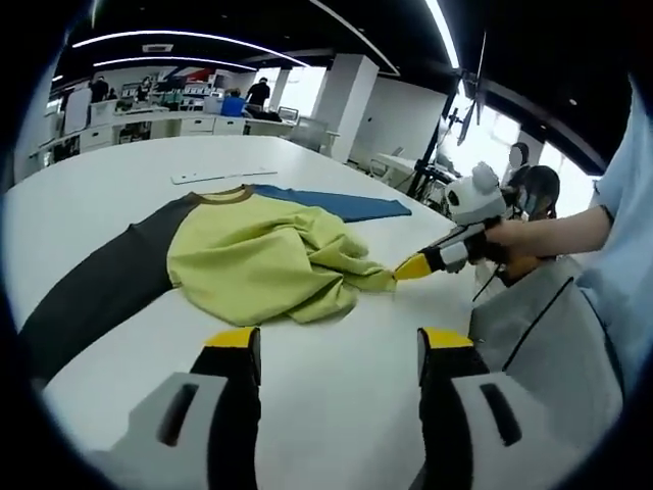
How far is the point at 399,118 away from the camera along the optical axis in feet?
14.12

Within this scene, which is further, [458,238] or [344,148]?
[344,148]

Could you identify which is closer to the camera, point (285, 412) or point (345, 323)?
point (285, 412)

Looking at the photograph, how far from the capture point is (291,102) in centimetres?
496.2

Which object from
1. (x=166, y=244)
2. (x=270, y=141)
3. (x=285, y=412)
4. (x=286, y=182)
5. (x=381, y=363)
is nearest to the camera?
(x=285, y=412)

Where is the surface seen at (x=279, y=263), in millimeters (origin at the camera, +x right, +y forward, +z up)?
(-60, 220, -26)

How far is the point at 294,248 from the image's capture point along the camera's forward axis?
23.7 cm

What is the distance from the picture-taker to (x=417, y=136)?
166.64 inches

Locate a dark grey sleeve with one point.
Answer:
(92, 296)

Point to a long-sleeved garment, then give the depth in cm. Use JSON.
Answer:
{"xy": [255, 260], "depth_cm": 22.3}

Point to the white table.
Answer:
[337,429]

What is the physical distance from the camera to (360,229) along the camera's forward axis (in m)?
0.42

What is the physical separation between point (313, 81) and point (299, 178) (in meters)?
5.67

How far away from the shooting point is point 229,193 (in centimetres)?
37.5

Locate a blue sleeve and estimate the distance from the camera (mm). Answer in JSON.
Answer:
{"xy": [327, 202], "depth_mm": 478}

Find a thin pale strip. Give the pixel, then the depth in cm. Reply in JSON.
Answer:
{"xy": [209, 177], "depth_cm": 41.8}

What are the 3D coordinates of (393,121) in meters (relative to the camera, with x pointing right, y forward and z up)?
(1.333, 4.395, 2.743)

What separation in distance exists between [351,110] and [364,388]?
462.4 centimetres

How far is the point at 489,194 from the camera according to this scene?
0.731 feet

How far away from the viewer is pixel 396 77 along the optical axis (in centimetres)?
398.8

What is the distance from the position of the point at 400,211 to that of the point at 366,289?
36.8 centimetres

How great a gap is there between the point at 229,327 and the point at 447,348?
17.4 cm
